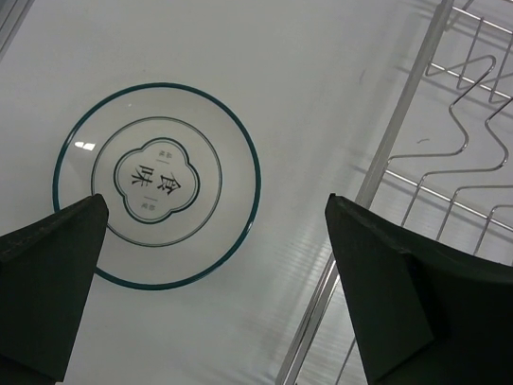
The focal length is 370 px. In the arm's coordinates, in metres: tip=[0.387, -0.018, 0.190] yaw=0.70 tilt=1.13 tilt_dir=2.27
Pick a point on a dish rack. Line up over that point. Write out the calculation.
Dish rack: at (452, 182)
Spot straight below the gripper: (220, 233)
Gap right in the picture: about 0.211 m
Gap up in the picture: about 0.044 m
Picture right, in the arm's axes = (cos(yaw), sin(yaw)) = (cos(0.70), sin(0.70)) = (0.765, 0.644)
Picture up, in the arm's axes = (-sin(yaw), cos(yaw)) = (-0.644, 0.765)
Move = gap right * picture right + gap up * picture up = 0.211 * (0.765, 0.644) + 0.044 * (-0.644, 0.765) = (0.133, 0.170) m
New position = tip + move = (0.387, -0.018) + (0.133, 0.170) = (0.520, 0.152) m
Length of the move = sqrt(0.133^2 + 0.170^2) = 0.216 m
Lined up before the move (within 0.02 m)? 0.216 >= 0.02, so no
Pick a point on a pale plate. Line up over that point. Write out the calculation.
Pale plate: at (167, 153)
Spot straight below the gripper: (220, 233)
Gap right in the picture: about -0.050 m
Gap up in the picture: about 0.072 m
Picture right, in the arm's axes = (cos(yaw), sin(yaw)) = (cos(0.70), sin(0.70)) = (0.765, 0.644)
Picture up, in the arm's axes = (-sin(yaw), cos(yaw)) = (-0.644, 0.765)
Move = gap right * picture right + gap up * picture up = -0.050 * (0.765, 0.644) + 0.072 * (-0.644, 0.765) = (-0.085, 0.023) m
New position = tip + move = (0.387, -0.018) + (-0.085, 0.023) = (0.302, 0.005) m
Length of the move = sqrt((-0.085)^2 + 0.023^2) = 0.088 m
Lined up before the move (within 0.02 m)? 0.088 >= 0.02, so no
